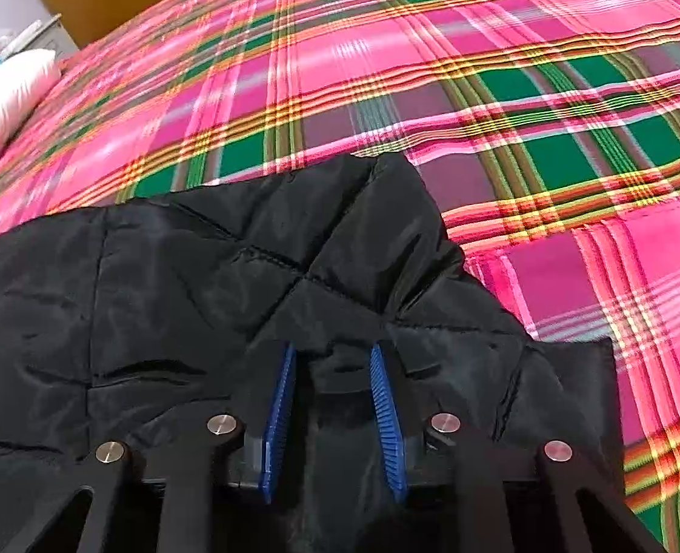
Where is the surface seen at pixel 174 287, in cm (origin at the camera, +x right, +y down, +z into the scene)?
(-7.2, 0.5, 15.1)

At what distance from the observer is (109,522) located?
1.81 inches

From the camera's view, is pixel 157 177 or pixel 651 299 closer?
pixel 651 299

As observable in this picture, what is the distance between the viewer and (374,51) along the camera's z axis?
0.271 metres

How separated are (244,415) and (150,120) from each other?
0.358 meters

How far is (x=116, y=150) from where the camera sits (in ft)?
1.049

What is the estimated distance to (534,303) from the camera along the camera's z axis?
147 mm

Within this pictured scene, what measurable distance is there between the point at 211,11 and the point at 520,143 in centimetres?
59.6

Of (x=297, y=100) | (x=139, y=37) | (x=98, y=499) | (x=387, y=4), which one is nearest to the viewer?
(x=98, y=499)

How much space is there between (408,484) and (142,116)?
16.64 inches

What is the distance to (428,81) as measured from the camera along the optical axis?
23.2 centimetres

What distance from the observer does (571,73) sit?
0.648 feet

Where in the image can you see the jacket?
(123, 291)

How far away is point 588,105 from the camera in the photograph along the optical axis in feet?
0.598

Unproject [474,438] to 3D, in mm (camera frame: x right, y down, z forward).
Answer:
(30, 36, 73)

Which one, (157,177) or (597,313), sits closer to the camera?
(597,313)

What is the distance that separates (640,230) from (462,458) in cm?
15.7

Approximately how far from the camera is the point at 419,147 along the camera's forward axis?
0.670 feet
